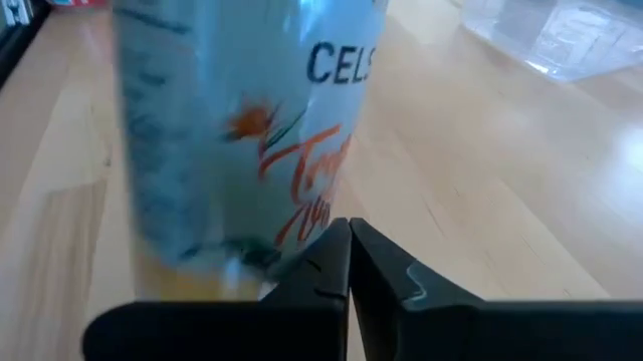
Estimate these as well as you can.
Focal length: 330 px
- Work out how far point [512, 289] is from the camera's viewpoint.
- It's 15.7cm away.
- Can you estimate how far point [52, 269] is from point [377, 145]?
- It's about 19.5cm.
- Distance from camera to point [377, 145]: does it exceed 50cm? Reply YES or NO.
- NO
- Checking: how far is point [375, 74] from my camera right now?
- Roughly 29.3cm.
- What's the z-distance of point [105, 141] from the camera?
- Approximately 22.1cm.
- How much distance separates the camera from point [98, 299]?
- 14.8cm or so.
